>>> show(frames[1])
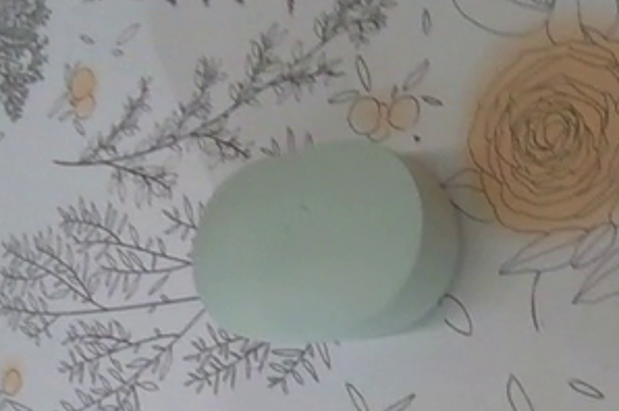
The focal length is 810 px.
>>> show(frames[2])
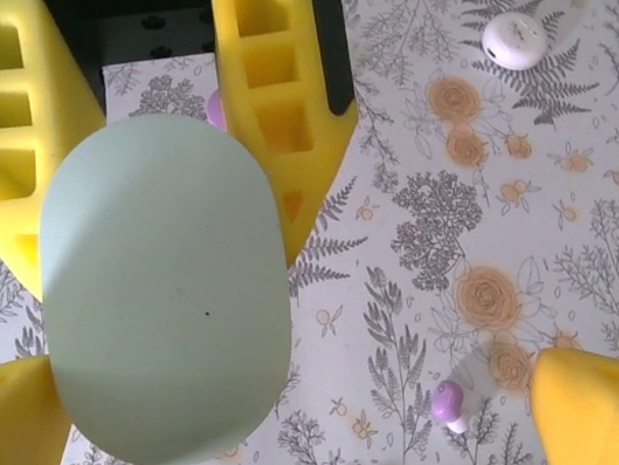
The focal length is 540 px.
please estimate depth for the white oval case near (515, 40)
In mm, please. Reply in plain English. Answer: 401 mm, roughly.
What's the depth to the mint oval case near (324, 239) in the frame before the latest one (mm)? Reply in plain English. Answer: 166 mm from the camera.
